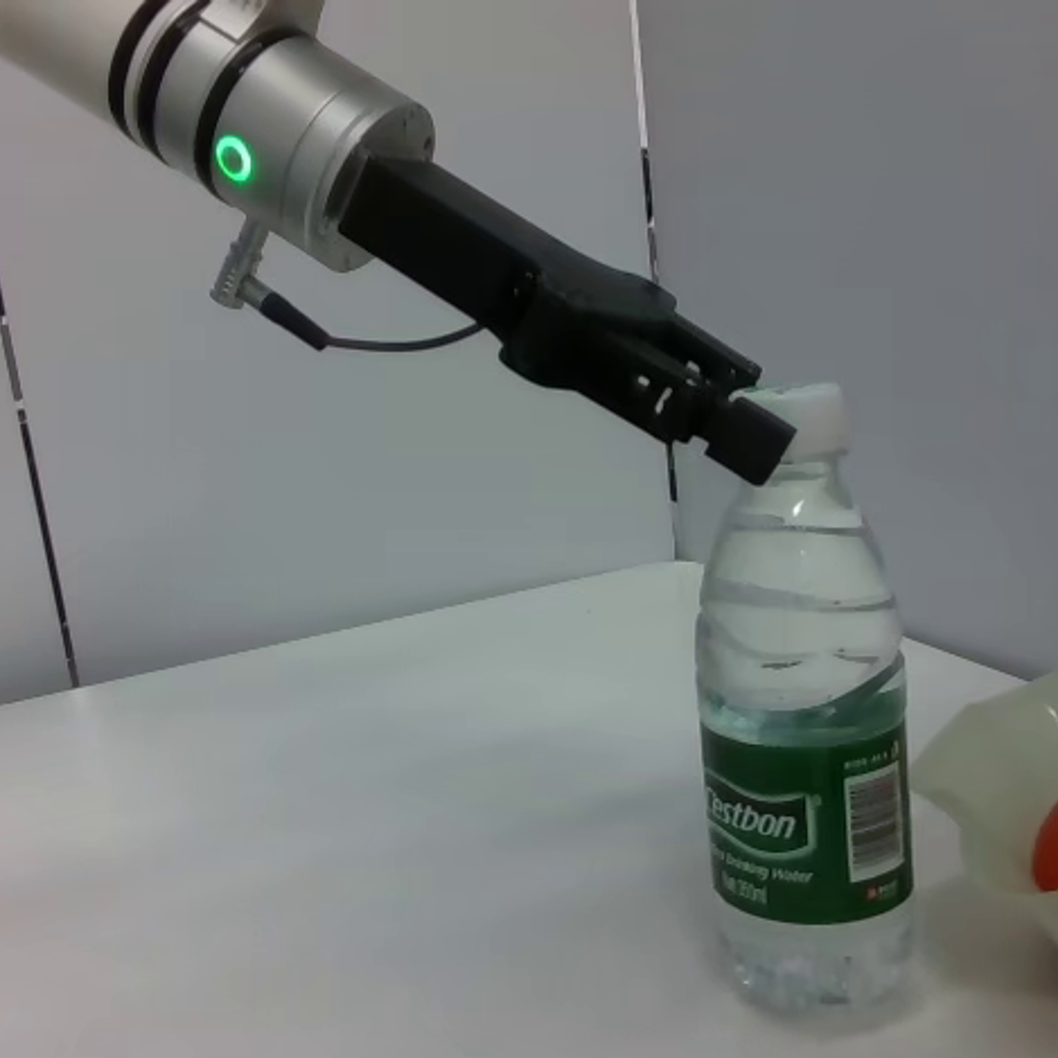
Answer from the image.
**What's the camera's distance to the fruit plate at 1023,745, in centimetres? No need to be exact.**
roughly 46 cm

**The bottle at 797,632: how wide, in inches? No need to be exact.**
roughly 2 in

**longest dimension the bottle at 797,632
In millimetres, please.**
roughly 182 mm

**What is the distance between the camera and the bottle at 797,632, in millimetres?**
roughly 370 mm

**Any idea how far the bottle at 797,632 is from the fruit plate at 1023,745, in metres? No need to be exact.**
roughly 0.14 m

